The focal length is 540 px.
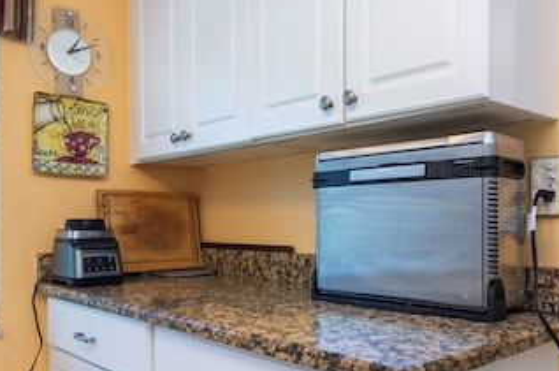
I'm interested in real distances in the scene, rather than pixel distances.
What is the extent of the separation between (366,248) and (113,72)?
1.30m

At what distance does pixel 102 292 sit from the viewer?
1583 mm

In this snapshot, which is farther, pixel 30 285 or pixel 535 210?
pixel 30 285

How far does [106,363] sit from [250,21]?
3.39 feet

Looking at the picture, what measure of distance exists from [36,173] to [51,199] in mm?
106

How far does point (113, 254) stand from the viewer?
177 centimetres

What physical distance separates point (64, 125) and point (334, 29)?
110 centimetres

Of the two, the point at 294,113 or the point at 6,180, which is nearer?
the point at 294,113

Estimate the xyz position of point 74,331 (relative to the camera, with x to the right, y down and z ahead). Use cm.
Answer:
(-63, 45, 165)

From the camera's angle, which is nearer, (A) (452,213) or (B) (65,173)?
(A) (452,213)

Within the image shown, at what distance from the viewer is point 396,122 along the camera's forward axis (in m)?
1.26

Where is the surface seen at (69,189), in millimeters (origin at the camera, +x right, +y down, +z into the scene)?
(-762, 14, 1949)

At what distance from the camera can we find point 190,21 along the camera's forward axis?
177 centimetres

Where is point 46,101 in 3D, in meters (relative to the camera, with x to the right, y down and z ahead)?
(-0.81, -0.29, 1.88)

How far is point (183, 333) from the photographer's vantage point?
3.82 feet

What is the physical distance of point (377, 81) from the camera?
4.01 feet

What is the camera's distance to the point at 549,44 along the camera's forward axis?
1214mm

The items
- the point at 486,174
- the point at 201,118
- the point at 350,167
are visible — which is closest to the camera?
the point at 486,174

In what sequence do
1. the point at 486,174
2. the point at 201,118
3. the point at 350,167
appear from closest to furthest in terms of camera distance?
the point at 486,174
the point at 350,167
the point at 201,118

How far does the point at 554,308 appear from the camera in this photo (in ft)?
3.96

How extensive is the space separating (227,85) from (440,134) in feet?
2.07

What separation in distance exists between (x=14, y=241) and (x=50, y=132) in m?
0.39

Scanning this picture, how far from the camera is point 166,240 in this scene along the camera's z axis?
6.91 feet
